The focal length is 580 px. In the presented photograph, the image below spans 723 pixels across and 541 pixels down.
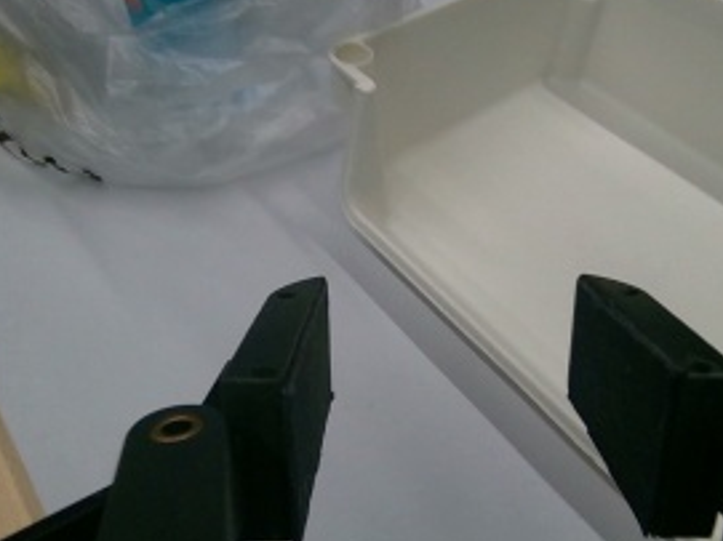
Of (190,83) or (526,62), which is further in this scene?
(526,62)

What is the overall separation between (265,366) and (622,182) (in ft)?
0.975

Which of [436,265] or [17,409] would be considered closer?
[17,409]

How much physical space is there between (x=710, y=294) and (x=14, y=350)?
0.322 metres

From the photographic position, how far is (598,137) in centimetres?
34.0

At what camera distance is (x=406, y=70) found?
0.280m

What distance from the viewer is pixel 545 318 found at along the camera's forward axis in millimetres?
266

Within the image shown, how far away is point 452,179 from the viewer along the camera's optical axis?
31.5 cm

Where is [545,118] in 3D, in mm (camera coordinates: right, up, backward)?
(113, 93, -348)

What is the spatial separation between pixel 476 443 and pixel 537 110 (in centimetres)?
21.6

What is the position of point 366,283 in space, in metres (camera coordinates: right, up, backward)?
(0.003, -0.006, -0.278)

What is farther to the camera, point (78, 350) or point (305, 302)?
point (78, 350)

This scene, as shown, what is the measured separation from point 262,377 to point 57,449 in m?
0.199

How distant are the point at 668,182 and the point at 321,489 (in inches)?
9.89

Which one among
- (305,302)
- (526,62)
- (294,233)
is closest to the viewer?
(305,302)

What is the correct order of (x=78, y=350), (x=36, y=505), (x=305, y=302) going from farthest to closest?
(x=78, y=350), (x=36, y=505), (x=305, y=302)

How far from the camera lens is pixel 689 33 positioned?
0.984 feet

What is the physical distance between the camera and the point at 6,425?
237 millimetres

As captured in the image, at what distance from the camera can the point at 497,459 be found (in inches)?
9.03

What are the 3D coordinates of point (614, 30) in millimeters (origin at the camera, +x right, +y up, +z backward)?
(148, 140, -330)

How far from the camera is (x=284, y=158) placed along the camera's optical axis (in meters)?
0.313

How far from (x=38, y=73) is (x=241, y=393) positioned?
0.270 m

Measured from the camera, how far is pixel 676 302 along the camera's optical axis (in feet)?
0.891
